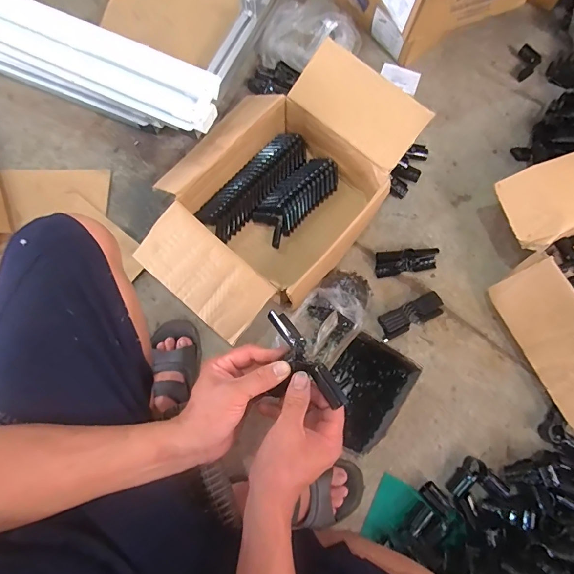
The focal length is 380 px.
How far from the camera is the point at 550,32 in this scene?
1.028m

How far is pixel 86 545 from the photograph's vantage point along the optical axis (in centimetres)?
38.1

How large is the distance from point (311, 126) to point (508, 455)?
766mm

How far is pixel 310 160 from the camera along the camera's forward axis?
0.849 metres

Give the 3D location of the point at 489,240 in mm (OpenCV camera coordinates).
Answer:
(452, -105, 846)

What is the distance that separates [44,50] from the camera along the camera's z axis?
82.4 centimetres

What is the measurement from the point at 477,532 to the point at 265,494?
1.670 feet

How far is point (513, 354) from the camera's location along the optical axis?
0.776 metres

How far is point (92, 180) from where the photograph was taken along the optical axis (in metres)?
0.870

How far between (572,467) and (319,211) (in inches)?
27.04

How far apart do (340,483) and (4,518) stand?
51.8 centimetres

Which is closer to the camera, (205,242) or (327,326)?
(205,242)

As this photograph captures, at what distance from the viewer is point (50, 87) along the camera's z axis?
856mm

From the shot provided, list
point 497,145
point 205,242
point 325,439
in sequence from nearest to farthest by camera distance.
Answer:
point 325,439 < point 205,242 < point 497,145

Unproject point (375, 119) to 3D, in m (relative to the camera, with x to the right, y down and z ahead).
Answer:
(0.176, -0.331, 0.749)

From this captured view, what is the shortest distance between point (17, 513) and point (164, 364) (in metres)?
0.396

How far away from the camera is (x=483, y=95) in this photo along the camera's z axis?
952 millimetres

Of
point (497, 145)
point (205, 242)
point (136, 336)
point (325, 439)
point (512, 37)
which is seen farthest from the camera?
point (512, 37)

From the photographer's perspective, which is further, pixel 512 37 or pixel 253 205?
pixel 512 37

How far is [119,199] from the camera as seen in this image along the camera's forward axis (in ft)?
2.842

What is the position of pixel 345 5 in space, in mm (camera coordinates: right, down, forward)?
(151, -729, 977)

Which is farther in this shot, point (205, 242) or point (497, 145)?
point (497, 145)

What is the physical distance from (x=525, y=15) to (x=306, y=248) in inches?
36.11
